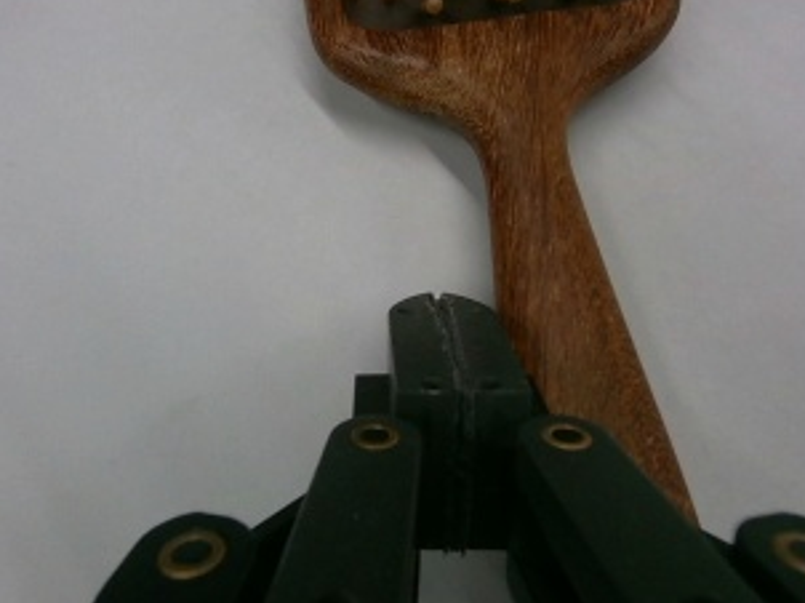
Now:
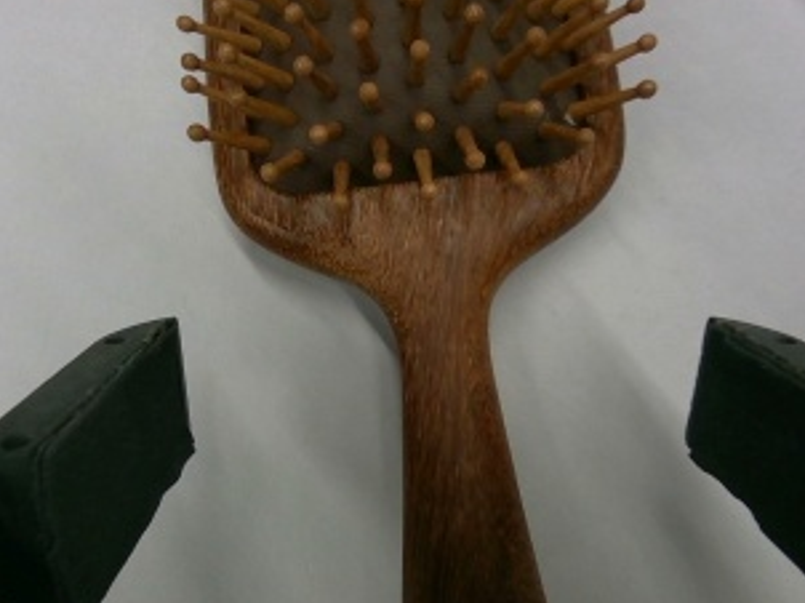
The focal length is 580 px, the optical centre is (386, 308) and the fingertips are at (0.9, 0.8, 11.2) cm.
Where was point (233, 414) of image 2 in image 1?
[316, 247]
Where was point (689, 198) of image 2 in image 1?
[740, 59]
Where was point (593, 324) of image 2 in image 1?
[658, 163]
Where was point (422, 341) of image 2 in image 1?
[507, 144]
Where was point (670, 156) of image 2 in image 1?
[717, 26]
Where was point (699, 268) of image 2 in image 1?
[758, 115]
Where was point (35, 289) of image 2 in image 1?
[127, 147]
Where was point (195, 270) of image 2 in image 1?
[279, 128]
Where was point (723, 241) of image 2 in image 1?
[777, 93]
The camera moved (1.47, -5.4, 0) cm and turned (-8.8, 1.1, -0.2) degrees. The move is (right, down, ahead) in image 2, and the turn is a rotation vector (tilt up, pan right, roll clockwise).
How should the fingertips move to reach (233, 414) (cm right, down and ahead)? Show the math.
Same point in image 1: (316, 247)
Lens distortion: small
Corrected for the turn = (316, 247) rotated by (8.8, -1.1, 0.2) degrees = (303, 154)
Parallax in y = 154 - 414 = -260 px
Pixels from centre = 154 - 308 = -154 px
Depth = (focal length × move down - pixels from centre × move ahead) / parallax = (580 × (-5.4) - (-154) × 0) / (-260) = (-3132 - 0) / (-260) = -3132 / (-260) = 12.0 cm
Right of the camera = (x - centre x) × depth / focal length = (233 - 386) × 12.0 / 580 = -3.2 cm
Down from the camera = (y - centre y) × depth / focal length = (414 - 308) × 12.0 / 580 = 2.2 cm
Offset = (right, down, depth) - fingertips = (-3.2, 2.2, 12.0) - (0.9, 0.8, 11.2) = (-4.1, 1.4, 0.8) cm
Is that point where the fingertips would close? maybe
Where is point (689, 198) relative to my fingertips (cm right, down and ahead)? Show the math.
Same point in image 1: (740, 59)
Lens distortion: small
Corrected for the turn = (740, 59) rotated by (8.8, -1.1, 0.2) degrees = (754, -50)
Parallax in y = -50 - 198 = -248 px
Pixels from centre = -50 - 308 = -358 px
Depth = (focal length × move down - pixels from centre × move ahead) / parallax = (580 × (-5.4) - (-358) × 0) / (-248) = (-3132 - 0) / (-248) = -3132 / (-248) = 12.6 cm
Right of the camera = (x - centre x) × depth / focal length = (689 - 386) × 12.6 / 580 = 6.6 cm
Down from the camera = (y - centre y) × depth / focal length = (198 - 308) × 12.6 / 580 = -2.4 cm
Offset = (right, down, depth) - fingertips = (6.6, -2.4, 12.6) - (0.9, 0.8, 11.2) = (5.7, -3.2, 1.4) cm
Is that point where the fingertips would close? no
